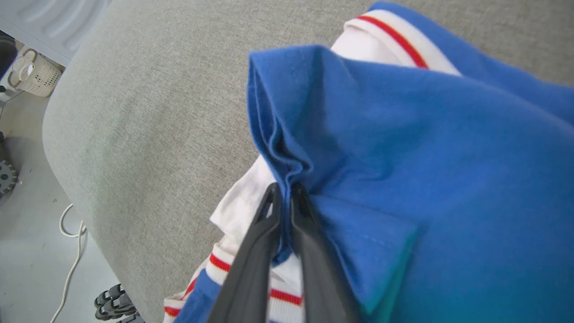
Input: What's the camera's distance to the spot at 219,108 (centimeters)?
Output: 16.9cm.
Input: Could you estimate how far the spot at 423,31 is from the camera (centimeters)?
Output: 10.4cm.
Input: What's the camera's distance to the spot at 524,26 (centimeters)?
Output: 10.2cm.
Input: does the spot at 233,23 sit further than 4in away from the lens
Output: Yes.
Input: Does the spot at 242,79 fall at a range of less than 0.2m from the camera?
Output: Yes.
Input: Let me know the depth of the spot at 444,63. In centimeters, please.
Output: 9.7cm.
